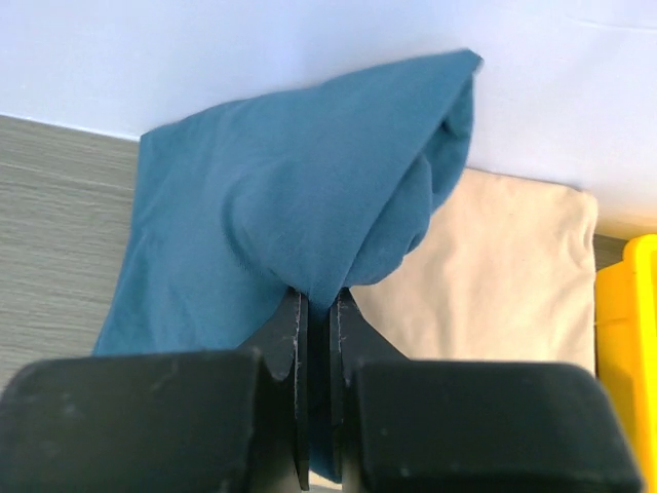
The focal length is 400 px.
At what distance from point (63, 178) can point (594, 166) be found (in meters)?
0.391

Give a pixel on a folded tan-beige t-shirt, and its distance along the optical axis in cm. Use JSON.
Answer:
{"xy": [493, 267], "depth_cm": 28.2}

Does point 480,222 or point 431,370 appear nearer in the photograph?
point 431,370

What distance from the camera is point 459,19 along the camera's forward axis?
172 mm

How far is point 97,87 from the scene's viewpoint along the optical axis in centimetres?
26.7

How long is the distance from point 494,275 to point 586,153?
96 millimetres

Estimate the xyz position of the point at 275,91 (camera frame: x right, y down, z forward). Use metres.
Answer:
(-0.032, -0.092, 0.239)

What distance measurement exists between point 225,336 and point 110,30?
0.178m

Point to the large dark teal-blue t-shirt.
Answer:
[256, 196]

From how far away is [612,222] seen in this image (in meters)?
0.328

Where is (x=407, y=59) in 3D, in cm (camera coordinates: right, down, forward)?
(3.6, -8.8, 18.8)

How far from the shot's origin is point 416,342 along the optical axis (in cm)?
27.1

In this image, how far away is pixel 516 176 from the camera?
29.0 centimetres

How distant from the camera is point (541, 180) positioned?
29.0cm

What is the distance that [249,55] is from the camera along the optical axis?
0.216m

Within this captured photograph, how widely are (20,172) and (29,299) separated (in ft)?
0.340

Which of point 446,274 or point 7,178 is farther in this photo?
point 7,178

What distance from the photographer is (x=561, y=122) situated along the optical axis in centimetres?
22.6

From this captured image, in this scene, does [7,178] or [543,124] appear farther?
[7,178]
